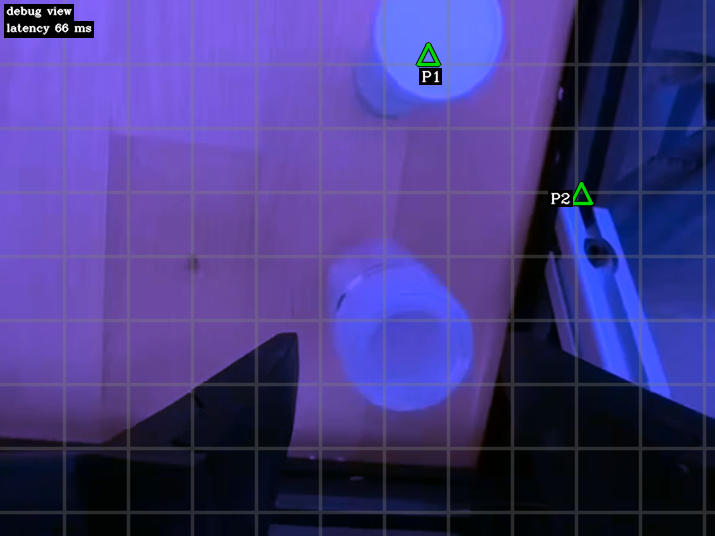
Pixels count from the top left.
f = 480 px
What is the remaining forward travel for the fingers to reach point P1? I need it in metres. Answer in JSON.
{"value_m": 0.008}
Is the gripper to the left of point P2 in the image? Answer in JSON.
{"value": true}
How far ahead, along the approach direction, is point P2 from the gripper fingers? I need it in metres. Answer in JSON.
{"value_m": 0.071}
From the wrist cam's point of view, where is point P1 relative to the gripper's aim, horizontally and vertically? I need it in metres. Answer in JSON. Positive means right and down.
{"right_m": 0.004, "down_m": -0.063}
